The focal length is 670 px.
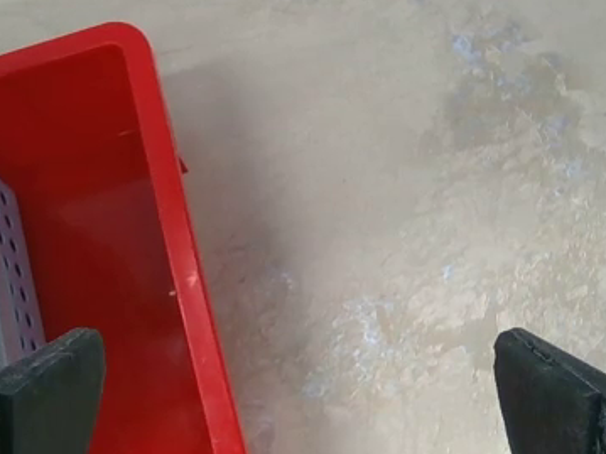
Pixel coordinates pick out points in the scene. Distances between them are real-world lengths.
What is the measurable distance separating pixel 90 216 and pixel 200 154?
0.074m

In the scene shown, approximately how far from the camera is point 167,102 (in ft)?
1.359

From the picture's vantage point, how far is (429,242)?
1.213 ft

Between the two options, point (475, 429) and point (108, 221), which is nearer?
point (475, 429)

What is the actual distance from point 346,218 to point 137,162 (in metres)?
0.130

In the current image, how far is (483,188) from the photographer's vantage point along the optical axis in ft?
1.238

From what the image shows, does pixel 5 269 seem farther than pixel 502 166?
No

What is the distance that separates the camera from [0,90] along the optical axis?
35.1 cm

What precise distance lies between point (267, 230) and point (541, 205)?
15.4 centimetres

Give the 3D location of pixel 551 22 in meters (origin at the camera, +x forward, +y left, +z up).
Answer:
(0.407, -0.150, 0.123)

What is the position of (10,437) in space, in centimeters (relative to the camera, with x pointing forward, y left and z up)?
(10.1, 4.6, -3.3)

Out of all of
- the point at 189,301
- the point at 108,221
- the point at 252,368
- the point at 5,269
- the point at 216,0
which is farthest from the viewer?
the point at 216,0

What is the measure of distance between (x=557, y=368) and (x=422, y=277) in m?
0.250

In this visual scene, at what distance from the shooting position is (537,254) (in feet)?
1.188

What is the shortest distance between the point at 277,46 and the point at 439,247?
0.162m

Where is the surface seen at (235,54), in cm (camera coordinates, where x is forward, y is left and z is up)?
(42.0, 4.2, 10.6)

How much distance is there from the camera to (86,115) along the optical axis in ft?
1.249

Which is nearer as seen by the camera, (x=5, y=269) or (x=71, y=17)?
(x=5, y=269)

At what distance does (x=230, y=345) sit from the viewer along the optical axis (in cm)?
36.2

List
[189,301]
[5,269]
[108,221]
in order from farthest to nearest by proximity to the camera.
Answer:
[108,221] → [5,269] → [189,301]

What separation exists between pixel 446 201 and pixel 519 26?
12.2 centimetres

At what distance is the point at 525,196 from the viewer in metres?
0.373

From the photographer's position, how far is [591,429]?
3.87 inches
